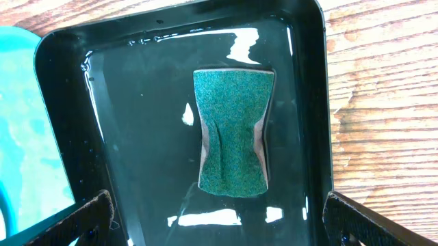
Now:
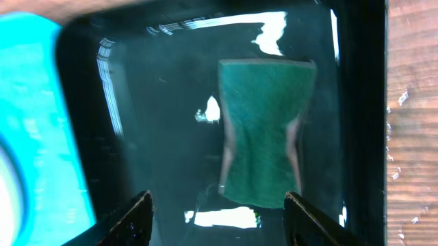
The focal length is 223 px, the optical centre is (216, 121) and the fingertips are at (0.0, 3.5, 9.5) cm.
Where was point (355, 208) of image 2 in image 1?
[313, 193]
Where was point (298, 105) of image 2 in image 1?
[261, 107]
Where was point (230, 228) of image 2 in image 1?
[214, 226]
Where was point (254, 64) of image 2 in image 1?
[222, 72]
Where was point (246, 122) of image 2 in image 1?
[218, 123]
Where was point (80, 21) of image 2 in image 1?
[60, 34]
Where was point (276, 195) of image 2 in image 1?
[245, 186]
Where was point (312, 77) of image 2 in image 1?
[272, 83]
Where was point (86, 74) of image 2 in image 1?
[69, 81]
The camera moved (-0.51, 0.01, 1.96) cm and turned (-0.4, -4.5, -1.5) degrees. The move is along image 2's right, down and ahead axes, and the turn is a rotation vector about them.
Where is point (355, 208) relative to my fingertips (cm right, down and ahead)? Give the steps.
Match in image 1: (313, 193)
Lens distortion: small
Without the rotation = (313, 193) rotated by (0.4, 4.5, 1.5) degrees = (332, 197)
Parallax in x = 332 - 355 = -23 px
Pixels from centre = 332 - 216 = 116 px
Depth = (focal length · move right - pixels from centre · move ahead) / parallax = (223 · (-0.51) - 116 · 1.96) / (-23) = (-113.73 - 227.36) / (-23) = -341.09 / (-23) = 14.8 cm
Right of the camera = (x - centre x) · depth / focal length = (355 - 216) · 14.8 / 223 = 9.2 cm
Down from the camera = (y - centre y) · depth / focal length = (208 - 121) · 14.8 / 223 = 5.8 cm
From the fingertips = (right, down, depth) - fingertips = (9.2, 5.8, 14.8) - (0.0, 3.5, 9.5) = (9.2, 2.3, 5.3) cm
Between the fingers? no
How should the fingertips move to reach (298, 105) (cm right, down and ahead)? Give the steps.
Match in image 1: (261, 107)
Lens distortion: small
Without the rotation = (261, 107) rotated by (0.4, 4.5, 1.5) degrees = (280, 107)
Parallax in x = 280 - 298 = -18 px
Pixels from centre = 280 - 216 = 64 px
Depth = (focal length · move right - pixels from centre · move ahead) / parallax = (223 · (-0.51) - 64 · 1.96) / (-18) = (-113.73 - 125.44) / (-18) = -239.17 / (-18) = 13.3 cm
Right of the camera = (x - centre x) · depth / focal length = (298 - 216) · 13.3 / 223 = 4.9 cm
Down from the camera = (y - centre y) · depth / focal length = (105 - 121) · 13.3 / 223 = -1.0 cm
From the fingertips = (right, down, depth) - fingertips = (4.9, -1.0, 13.3) - (0.0, 3.5, 9.5) = (4.9, -4.5, 3.8) cm
Between the fingers? no
